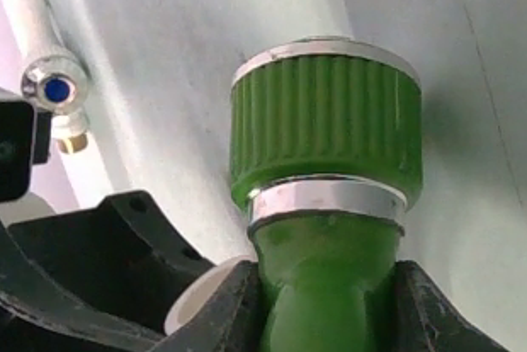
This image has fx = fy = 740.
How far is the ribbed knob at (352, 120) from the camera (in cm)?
13.5
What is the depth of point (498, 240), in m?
0.149
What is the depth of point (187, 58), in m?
0.275
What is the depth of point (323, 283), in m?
0.119
